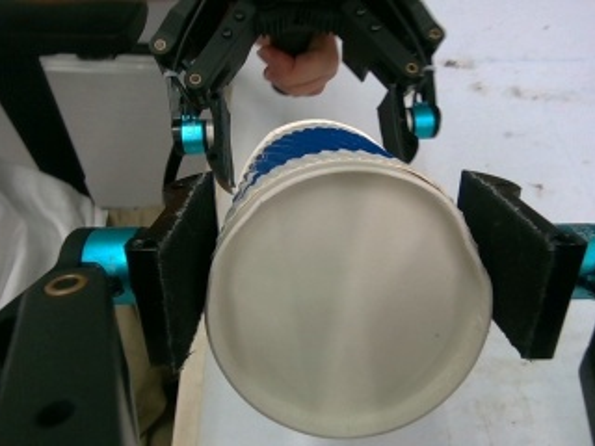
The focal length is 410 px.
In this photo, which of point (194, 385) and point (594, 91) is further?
point (594, 91)

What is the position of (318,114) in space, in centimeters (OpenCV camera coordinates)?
(2.0, -10.0, 37.3)

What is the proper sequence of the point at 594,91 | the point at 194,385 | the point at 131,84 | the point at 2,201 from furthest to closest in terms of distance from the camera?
1. the point at 131,84
2. the point at 594,91
3. the point at 2,201
4. the point at 194,385

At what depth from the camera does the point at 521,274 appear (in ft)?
0.267

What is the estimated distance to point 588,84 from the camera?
39.9 cm

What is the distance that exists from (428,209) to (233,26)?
0.138m

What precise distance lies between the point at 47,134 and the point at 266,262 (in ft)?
1.634

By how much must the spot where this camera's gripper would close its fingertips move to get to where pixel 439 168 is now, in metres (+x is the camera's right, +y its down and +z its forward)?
(0.108, -0.052, 0.224)

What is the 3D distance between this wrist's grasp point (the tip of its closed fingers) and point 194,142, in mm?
92

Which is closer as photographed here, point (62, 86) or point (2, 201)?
point (2, 201)

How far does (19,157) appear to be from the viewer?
1.202 meters

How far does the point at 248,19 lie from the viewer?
17.9 centimetres

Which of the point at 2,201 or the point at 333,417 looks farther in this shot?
the point at 2,201

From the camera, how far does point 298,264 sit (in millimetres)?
84

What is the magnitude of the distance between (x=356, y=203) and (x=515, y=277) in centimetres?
3.7

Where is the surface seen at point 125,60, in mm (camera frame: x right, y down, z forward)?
(-626, -594, 1478)

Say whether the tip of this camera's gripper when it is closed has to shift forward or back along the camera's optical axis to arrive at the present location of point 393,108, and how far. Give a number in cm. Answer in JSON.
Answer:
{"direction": "forward", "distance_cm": 7.0}

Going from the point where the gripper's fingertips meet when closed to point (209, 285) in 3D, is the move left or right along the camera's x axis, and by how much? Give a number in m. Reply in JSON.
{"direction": "left", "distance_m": 0.030}

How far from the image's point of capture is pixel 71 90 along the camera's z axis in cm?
139.3

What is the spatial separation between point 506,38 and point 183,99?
419 mm

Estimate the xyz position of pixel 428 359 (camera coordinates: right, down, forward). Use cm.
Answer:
(3.0, 3.1, 9.1)

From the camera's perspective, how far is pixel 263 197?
79mm

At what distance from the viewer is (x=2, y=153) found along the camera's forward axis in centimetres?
121.7

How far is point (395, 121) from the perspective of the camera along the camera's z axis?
7.19 inches

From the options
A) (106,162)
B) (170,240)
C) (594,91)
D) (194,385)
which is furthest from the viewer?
(106,162)

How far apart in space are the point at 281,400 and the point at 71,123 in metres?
1.459

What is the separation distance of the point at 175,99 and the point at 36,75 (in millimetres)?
338
